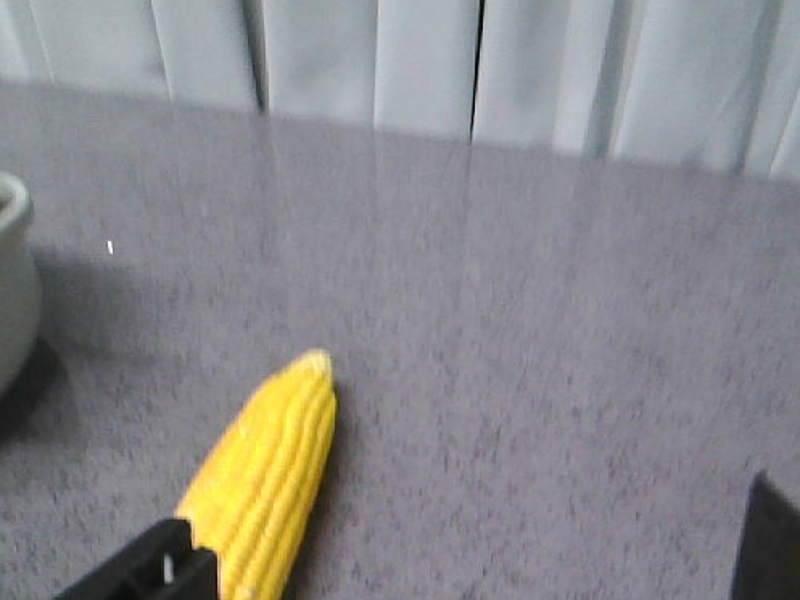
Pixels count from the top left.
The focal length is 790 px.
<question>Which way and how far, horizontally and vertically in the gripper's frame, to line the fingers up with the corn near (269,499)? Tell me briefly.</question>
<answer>You'd move 7.8 centimetres to the left and 9.4 centimetres down.</answer>
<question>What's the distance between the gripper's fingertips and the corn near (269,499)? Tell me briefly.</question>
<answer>Distance from the fingertips to the corn near (269,499): 21.3 centimetres.</answer>
